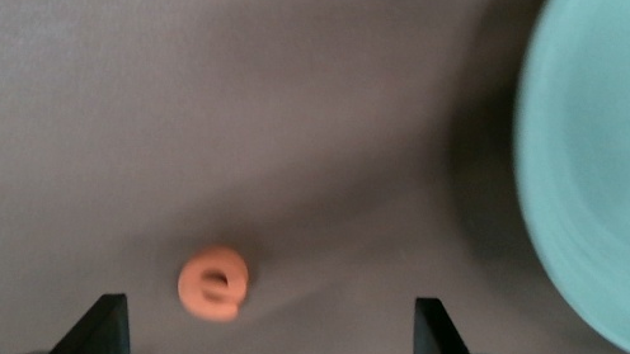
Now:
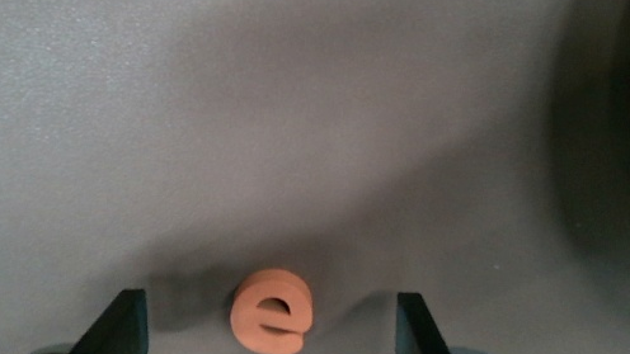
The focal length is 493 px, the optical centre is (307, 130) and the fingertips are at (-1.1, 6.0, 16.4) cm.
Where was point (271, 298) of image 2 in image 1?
[213, 273]
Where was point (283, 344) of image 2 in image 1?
[221, 311]
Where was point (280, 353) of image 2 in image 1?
[218, 319]
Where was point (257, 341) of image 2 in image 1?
[199, 308]
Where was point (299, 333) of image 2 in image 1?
[234, 302]
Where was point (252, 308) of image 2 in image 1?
[196, 281]
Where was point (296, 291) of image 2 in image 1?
[234, 267]
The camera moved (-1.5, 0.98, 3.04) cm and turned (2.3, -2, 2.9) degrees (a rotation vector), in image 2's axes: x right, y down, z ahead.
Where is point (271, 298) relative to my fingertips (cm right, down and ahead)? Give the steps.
Same point in image 1: (213, 273)
Lens distortion: small
Without the rotation = (213, 273) rotated by (-2.3, 2, -2.9) degrees = (238, 298)
Parallax in x = 238 - 271 = -33 px
Pixels from centre = 238 - 307 = -69 px
Depth = (focal length × move right - pixels from centre × move ahead) / parallax = (493 × (-1.5) - (-69) × 3.04) / (-33) = (-739.5 - (-209.76)) / (-33) = -529.74 / (-33) = 16.1 cm
Right of the camera = (x - centre x) × depth / focal length = (271 - 307) × 16.1 / 493 = -1.2 cm
Down from the camera = (y - centre y) × depth / focal length = (298 - 130) × 16.1 / 493 = 5.5 cm
From the fingertips = (right, down, depth) - fingertips = (-1.2, 5.5, 16.1) - (-1.1, 6.0, 16.4) = (-0.1, -0.5, -0.3) cm
Between the fingers? yes
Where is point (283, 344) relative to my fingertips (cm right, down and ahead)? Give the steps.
Same point in image 1: (221, 311)
Lens distortion: small
Without the rotation = (221, 311) rotated by (-2.3, 2, -2.9) degrees = (247, 337)
Parallax in x = 247 - 283 = -36 px
Pixels from centre = 247 - 307 = -60 px
Depth = (focal length × move right - pixels from centre × move ahead) / parallax = (493 × (-1.5) - (-60) × 3.04) / (-36) = (-739.5 - (-182.4)) / (-36) = -557.1 / (-36) = 15.5 cm
Right of the camera = (x - centre x) × depth / focal length = (283 - 307) × 15.5 / 493 = -0.8 cm
Down from the camera = (y - centre y) × depth / focal length = (344 - 130) × 15.5 / 493 = 6.7 cm
From the fingertips = (right, down, depth) - fingertips = (-0.8, 6.7, 15.5) - (-1.1, 6.0, 16.4) = (0.3, 0.7, -0.9) cm
Between the fingers? yes
